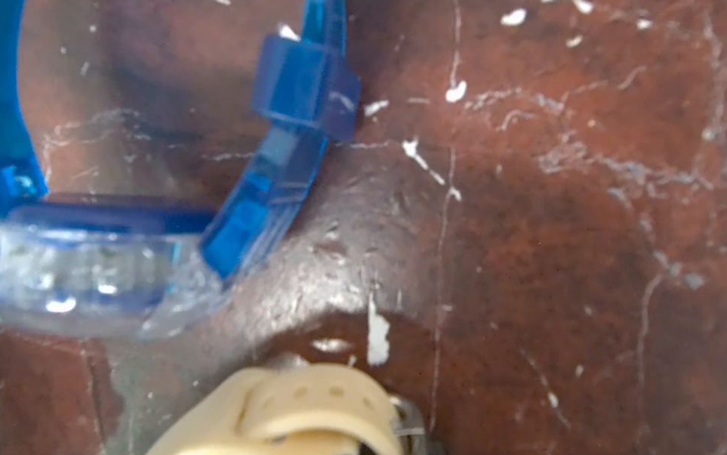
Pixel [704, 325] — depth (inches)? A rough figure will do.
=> 3 in.
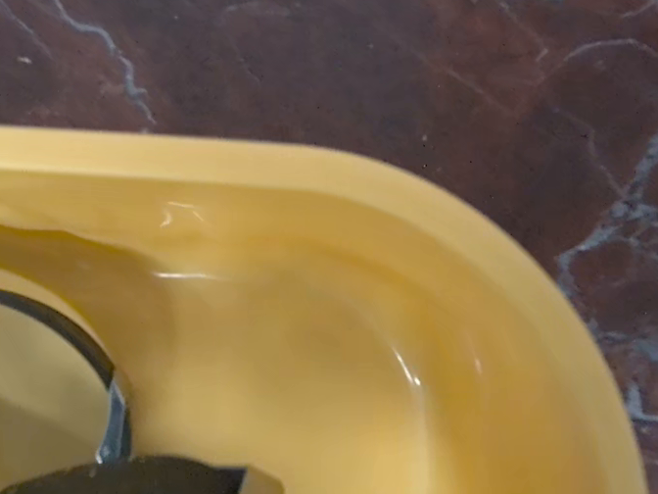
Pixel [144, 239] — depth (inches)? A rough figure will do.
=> 5 in.
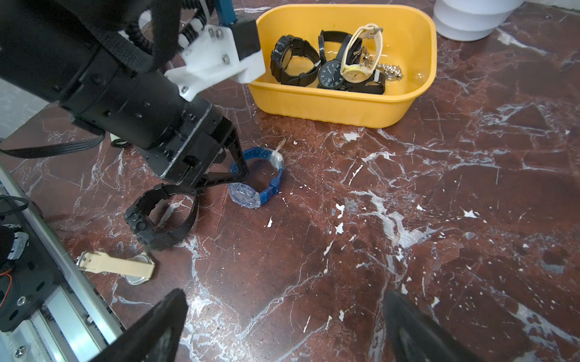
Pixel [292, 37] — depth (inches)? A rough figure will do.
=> 12 in.
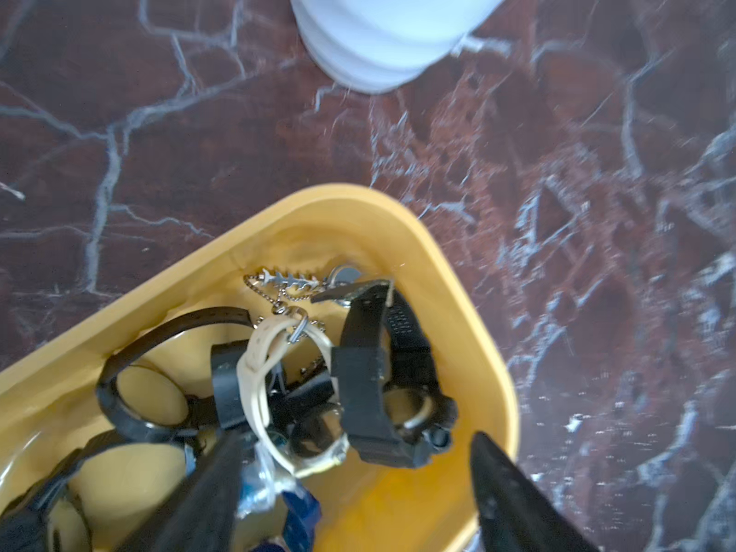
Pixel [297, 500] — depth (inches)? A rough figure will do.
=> 6 in.
